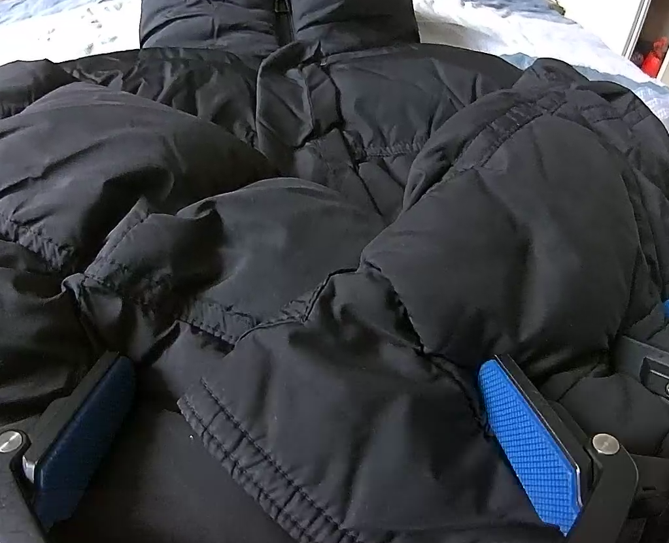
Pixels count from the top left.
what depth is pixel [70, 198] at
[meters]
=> 0.103
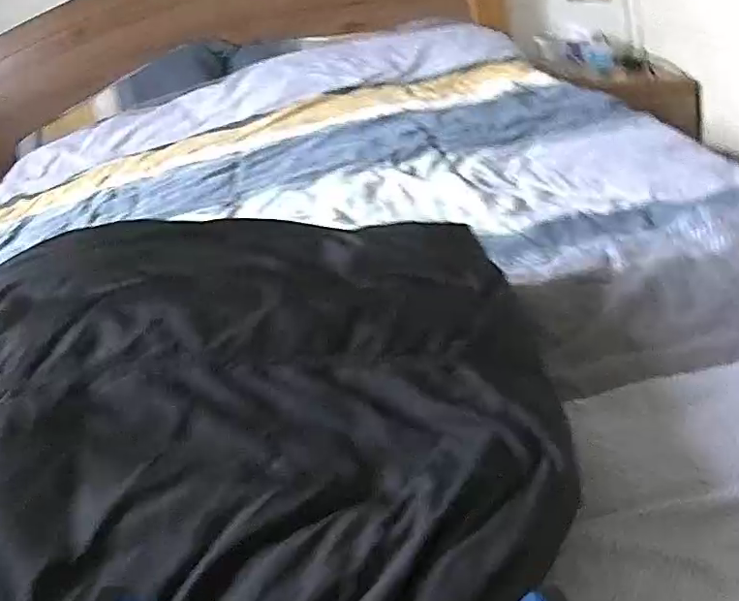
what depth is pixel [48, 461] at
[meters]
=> 0.237
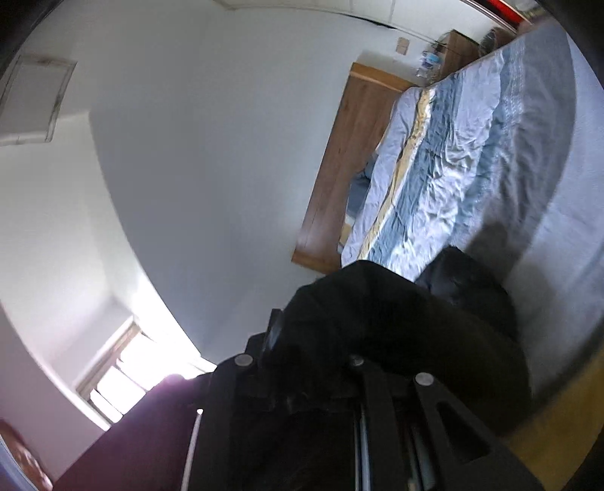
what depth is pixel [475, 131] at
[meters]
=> 0.406
